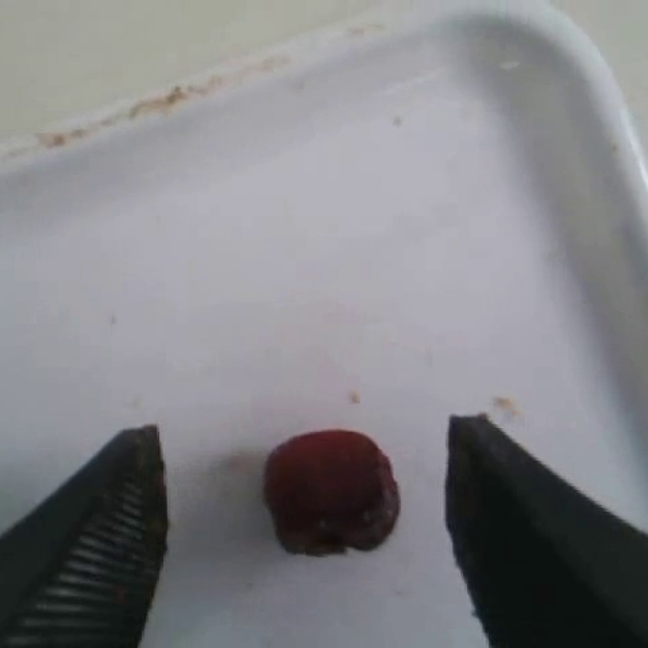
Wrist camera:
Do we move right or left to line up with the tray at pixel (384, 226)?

Right

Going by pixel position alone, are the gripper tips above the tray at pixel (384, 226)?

No

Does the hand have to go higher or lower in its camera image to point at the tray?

Up

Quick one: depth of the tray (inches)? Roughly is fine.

6 inches

